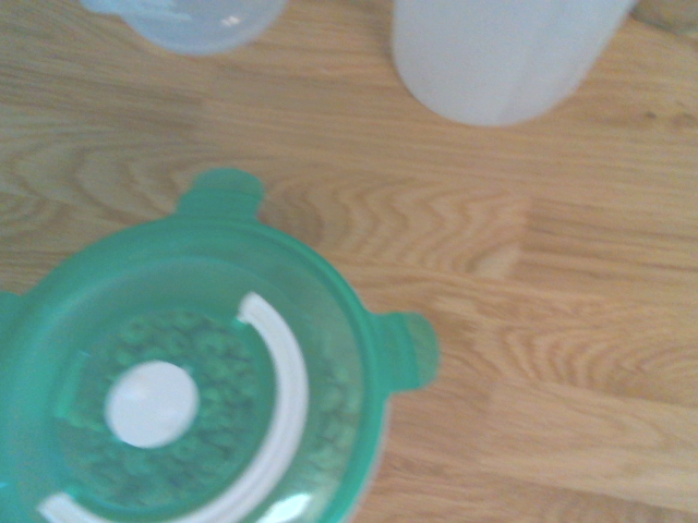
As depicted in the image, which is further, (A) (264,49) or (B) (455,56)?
(A) (264,49)

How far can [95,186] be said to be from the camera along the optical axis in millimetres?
371

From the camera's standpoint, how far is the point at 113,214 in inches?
14.42

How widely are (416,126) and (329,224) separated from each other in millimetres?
74

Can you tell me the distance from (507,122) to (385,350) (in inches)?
7.07

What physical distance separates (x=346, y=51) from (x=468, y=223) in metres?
0.124

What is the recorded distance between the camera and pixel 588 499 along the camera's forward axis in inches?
12.38

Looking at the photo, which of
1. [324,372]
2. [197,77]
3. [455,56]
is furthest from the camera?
[197,77]

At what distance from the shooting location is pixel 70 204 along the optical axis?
0.369 m

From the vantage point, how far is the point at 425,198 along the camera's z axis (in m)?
0.359

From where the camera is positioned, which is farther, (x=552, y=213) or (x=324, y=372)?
(x=552, y=213)

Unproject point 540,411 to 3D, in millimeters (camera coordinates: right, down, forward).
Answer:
(93, 76, 327)

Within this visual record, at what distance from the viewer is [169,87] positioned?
38.6 centimetres

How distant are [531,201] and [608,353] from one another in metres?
0.088

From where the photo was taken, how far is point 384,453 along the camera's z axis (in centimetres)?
32.5

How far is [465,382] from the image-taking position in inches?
13.07

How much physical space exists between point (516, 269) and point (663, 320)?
0.249 feet

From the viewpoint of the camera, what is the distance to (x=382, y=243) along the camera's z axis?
1.161 feet

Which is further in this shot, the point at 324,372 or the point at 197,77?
the point at 197,77

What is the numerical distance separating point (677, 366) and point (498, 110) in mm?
157

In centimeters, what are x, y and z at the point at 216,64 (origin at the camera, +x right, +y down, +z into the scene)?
(-7.8, -11.2, 38.8)

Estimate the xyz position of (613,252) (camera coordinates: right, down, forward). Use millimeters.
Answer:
(136, -2, 346)

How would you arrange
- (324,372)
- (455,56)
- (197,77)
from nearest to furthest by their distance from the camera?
(324,372) < (455,56) < (197,77)
